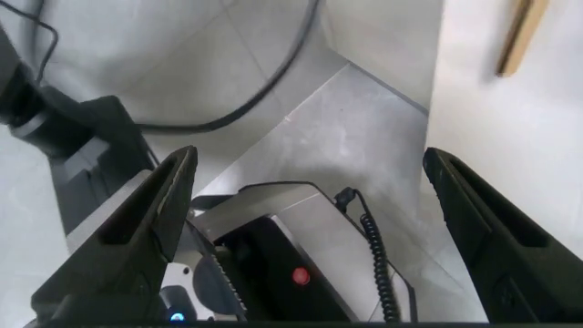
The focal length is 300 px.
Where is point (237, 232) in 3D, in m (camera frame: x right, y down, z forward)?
(-0.106, 0.137, 0.589)

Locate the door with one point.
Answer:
(510, 118)

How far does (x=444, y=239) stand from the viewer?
0.651m

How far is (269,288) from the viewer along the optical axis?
537mm

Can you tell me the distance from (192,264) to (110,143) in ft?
0.752

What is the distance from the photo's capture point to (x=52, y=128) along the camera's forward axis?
396 mm

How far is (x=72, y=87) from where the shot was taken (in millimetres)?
538

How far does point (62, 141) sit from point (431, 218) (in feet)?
2.297

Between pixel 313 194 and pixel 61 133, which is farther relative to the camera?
pixel 313 194

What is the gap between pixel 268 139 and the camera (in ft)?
2.929

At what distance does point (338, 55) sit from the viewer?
848 mm

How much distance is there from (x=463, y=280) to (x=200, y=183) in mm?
694

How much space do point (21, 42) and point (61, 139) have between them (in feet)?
0.625

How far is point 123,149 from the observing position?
0.430m

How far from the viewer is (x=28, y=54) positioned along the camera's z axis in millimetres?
476

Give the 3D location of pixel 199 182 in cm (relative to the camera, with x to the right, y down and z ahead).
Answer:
(-26.6, 5.6, 86.7)

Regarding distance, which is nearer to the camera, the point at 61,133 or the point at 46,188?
the point at 61,133
